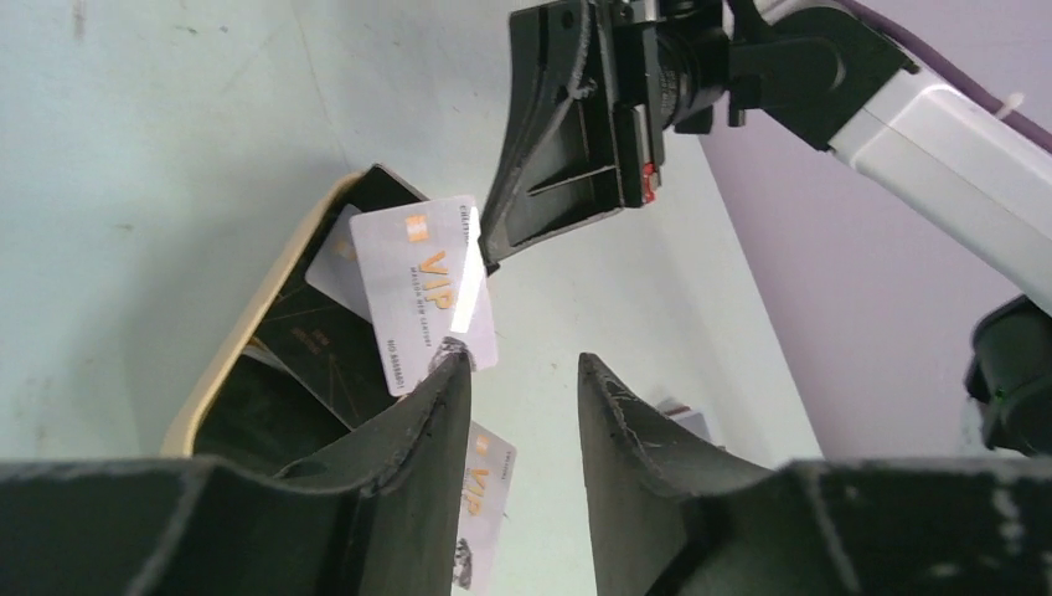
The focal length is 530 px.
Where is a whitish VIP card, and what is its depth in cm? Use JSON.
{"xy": [422, 266], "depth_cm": 22.8}
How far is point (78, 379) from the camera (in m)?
0.192
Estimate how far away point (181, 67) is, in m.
0.265
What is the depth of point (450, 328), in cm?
24.3
